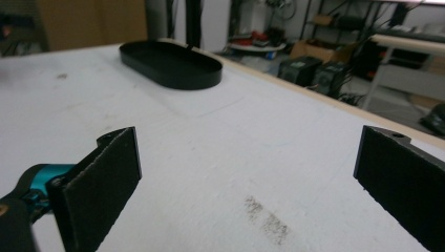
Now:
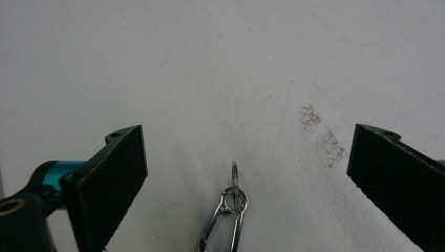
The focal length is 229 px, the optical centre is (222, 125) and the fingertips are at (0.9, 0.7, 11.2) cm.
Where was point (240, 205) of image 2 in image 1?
out of view
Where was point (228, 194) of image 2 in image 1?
out of view
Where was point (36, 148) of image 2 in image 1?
out of view
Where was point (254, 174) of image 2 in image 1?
out of view
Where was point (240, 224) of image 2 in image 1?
out of view
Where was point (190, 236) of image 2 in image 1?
out of view
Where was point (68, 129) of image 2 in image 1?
out of view
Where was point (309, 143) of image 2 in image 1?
[257, 228]
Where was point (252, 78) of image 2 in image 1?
[201, 185]
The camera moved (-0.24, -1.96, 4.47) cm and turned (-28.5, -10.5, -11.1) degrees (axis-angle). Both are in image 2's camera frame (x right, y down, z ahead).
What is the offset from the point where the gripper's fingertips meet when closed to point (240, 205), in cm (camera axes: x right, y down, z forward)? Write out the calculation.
Same point in image 1: out of view, so can't triangulate
Depth by eye ≈ 14.8 cm
Right of the camera = (x − centre x) × depth ÷ focal length = (240 − 222) × 14.8 ÷ 229 = 1.2 cm
Down from the camera = (y − centre y) × depth ÷ focal length = (205 − 125) × 14.8 ÷ 229 = 5.2 cm
From the fingertips = (right, down, depth) − fingertips = (1.2, 5.2, 14.8) − (0.9, 0.7, 11.2) = (0.3, 4.5, 3.6) cm
Is that point where the fingertips would close? no
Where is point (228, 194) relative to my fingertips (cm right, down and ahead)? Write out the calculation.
Same point in image 1: out of view, so can't triangulate
Depth by eye ≈ 15.1 cm
Right of the camera = (x − centre x) × depth ÷ focal length = (228 − 222) × 15.1 ÷ 229 = 0.4 cm
Down from the camera = (y − centre y) × depth ÷ focal length = (194 − 125) × 15.1 ÷ 229 = 4.5 cm
From the fingertips = (right, down, depth) − fingertips = (0.4, 4.5, 15.1) − (0.9, 0.7, 11.2) = (-0.5, 3.8, 3.9) cm
Is that point where the fingertips would close? no
